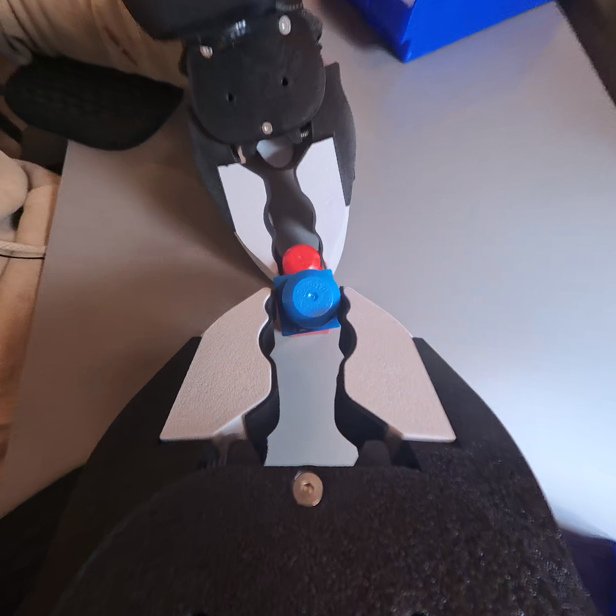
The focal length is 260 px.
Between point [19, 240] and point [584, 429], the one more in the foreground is point [584, 429].
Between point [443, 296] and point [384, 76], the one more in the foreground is point [443, 296].
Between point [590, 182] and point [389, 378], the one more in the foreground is point [389, 378].
